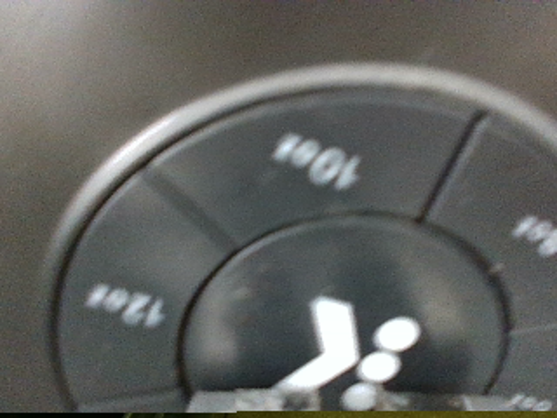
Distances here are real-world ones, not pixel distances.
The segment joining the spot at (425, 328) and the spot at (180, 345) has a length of 1 inch.
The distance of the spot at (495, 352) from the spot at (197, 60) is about 2 inches.
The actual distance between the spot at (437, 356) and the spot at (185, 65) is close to 2 inches.
